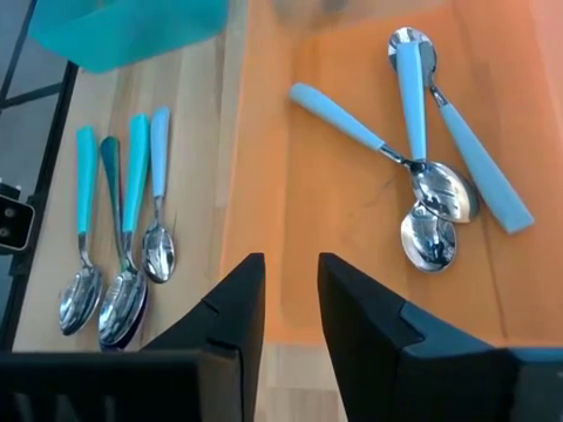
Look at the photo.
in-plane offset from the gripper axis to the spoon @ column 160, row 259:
Left: 9 cm, down: 8 cm.
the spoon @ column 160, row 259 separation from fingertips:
20 cm.
